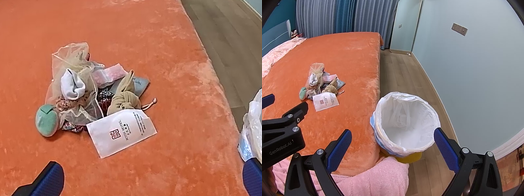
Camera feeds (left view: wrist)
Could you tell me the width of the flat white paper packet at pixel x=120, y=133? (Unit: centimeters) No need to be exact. Roughly 7 centimeters
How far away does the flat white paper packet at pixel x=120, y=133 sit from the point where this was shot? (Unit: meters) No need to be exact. Roughly 0.38 meters
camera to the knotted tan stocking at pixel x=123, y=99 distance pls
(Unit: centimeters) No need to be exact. Roughly 41 centimeters
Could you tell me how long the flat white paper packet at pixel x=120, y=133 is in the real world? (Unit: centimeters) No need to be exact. Roughly 11 centimeters
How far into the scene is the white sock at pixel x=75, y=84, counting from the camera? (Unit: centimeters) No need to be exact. Roughly 42 centimeters
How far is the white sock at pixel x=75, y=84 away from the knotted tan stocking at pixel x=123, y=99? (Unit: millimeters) Roughly 104 millimeters
